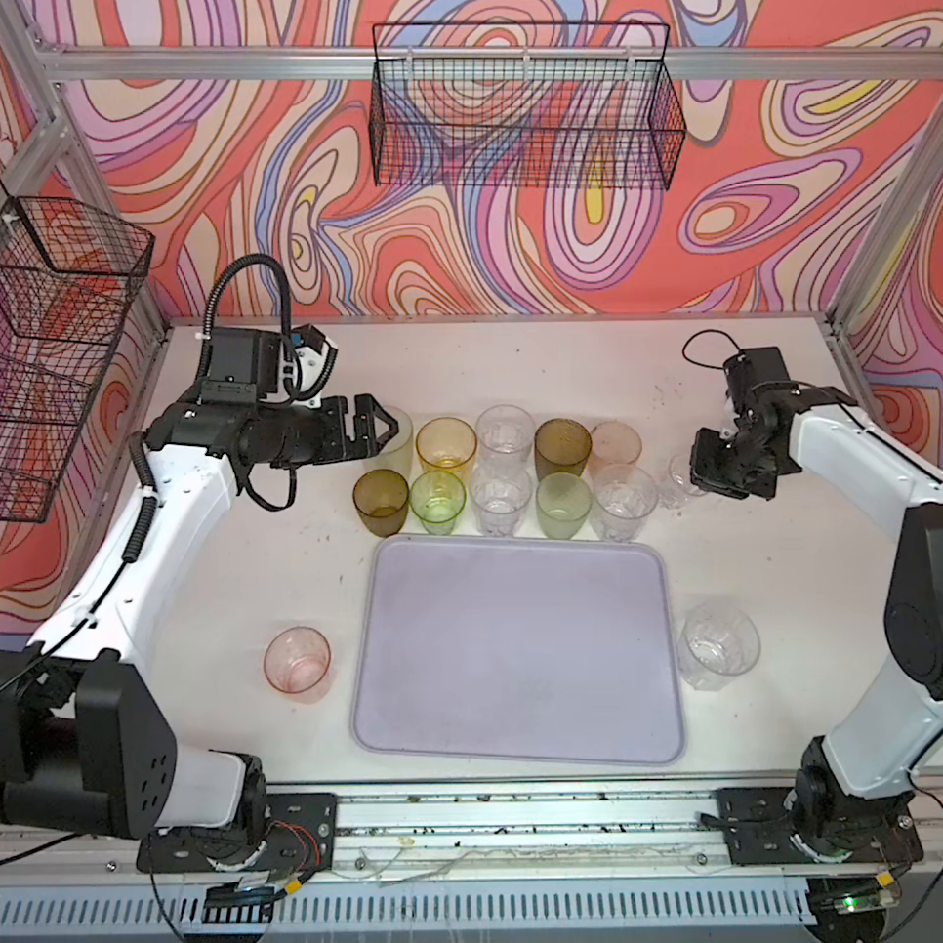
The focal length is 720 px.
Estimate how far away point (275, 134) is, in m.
1.009
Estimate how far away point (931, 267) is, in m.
1.046
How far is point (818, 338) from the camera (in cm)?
121.8
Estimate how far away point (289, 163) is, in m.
1.044
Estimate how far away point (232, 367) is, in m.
0.636
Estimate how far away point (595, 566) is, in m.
0.949
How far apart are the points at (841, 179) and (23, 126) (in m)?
1.139
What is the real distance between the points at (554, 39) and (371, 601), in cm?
75.7
